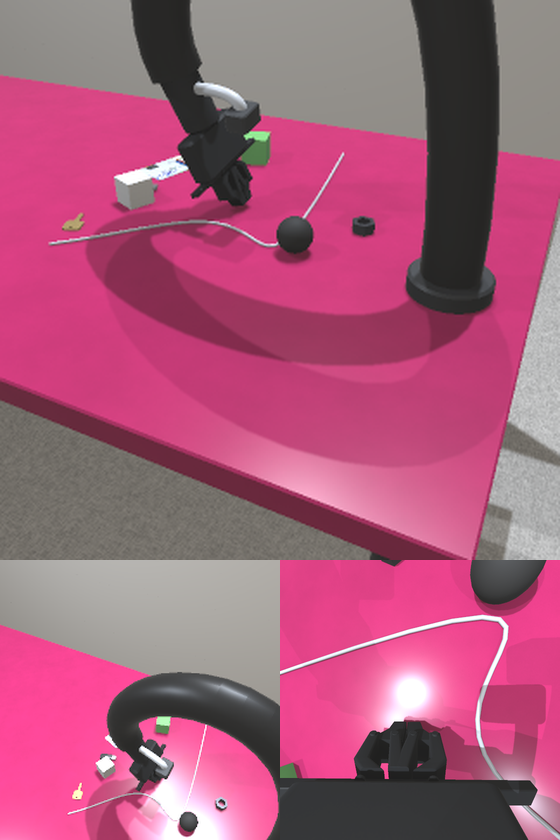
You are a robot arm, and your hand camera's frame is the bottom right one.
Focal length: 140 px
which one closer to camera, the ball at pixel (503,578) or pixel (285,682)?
Pretty sure it's the ball at pixel (503,578).
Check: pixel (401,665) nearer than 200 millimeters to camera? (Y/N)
Y
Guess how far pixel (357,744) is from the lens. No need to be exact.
About 140 millimeters from the camera.
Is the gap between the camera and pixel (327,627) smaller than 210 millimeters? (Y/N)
Y
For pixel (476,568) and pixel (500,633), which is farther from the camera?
The farther one is pixel (500,633).
